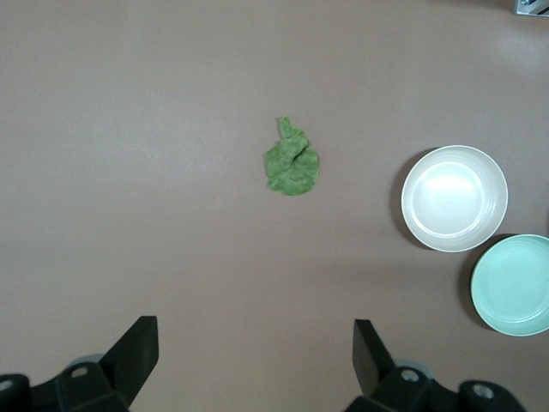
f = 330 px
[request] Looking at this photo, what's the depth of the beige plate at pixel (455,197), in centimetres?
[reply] 62.7 centimetres.
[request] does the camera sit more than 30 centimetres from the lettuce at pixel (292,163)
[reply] Yes.
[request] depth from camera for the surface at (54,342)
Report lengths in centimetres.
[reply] 65.6 centimetres.
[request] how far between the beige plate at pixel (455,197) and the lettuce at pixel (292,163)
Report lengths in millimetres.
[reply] 316 millimetres.
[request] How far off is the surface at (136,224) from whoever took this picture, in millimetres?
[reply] 637 millimetres.
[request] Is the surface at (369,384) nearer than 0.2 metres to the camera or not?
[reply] Yes.
